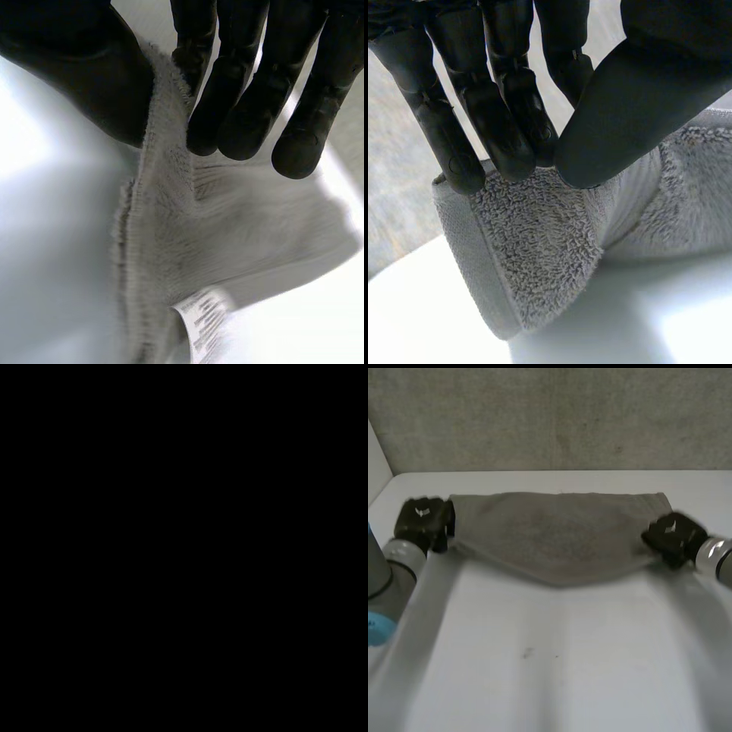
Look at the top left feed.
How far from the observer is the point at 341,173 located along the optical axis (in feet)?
1.66

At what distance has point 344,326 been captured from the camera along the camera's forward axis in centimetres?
32.6

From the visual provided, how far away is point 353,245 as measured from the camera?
0.40 metres

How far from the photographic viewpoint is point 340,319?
1.079 ft

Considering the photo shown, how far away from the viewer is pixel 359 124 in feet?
1.65

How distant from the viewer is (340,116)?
52.4 cm

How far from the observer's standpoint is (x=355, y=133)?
1.668 feet

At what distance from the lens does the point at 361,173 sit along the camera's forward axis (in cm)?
50.6

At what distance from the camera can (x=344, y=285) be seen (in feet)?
1.17
